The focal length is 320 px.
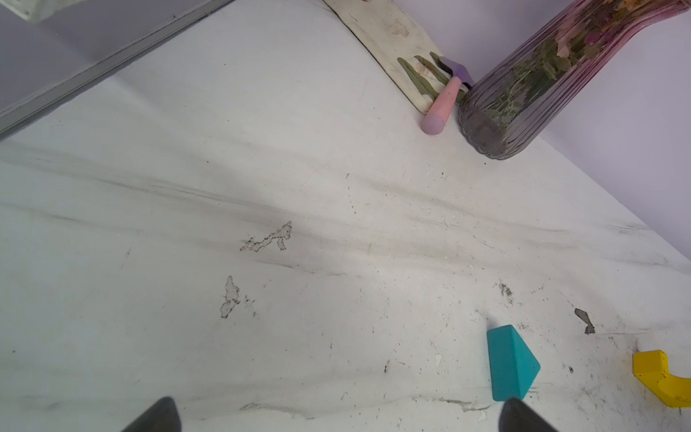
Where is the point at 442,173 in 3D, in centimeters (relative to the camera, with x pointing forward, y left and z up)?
(38.5, -11.5, 4.6)

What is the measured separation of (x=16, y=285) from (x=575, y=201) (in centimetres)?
61.9

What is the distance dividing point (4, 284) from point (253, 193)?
6.20 inches

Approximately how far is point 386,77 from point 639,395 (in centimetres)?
45.9

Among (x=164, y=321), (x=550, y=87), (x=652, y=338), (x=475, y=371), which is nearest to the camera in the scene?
(x=164, y=321)

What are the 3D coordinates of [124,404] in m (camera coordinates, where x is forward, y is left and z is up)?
(0.174, 0.125, -0.100)

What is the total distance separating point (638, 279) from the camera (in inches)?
18.16

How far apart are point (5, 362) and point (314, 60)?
35.4 centimetres

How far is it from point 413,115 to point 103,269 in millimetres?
355

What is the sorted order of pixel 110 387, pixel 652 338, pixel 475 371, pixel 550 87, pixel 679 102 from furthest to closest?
pixel 679 102
pixel 652 338
pixel 550 87
pixel 475 371
pixel 110 387

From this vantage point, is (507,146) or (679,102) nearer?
(507,146)

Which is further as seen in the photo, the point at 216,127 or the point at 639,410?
the point at 639,410

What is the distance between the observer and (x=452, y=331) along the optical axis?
0.943 ft

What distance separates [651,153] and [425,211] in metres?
0.429

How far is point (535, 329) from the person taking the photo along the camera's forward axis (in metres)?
0.332

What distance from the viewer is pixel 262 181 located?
0.912 feet

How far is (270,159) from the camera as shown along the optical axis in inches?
11.50

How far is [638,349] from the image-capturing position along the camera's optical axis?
15.41 inches

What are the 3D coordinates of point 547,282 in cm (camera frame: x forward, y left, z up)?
(37.4, -23.7, -7.4)

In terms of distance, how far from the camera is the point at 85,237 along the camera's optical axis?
0.670 feet

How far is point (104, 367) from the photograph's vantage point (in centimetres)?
17.8

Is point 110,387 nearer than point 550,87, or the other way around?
point 110,387

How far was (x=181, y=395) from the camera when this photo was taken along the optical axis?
0.186 m
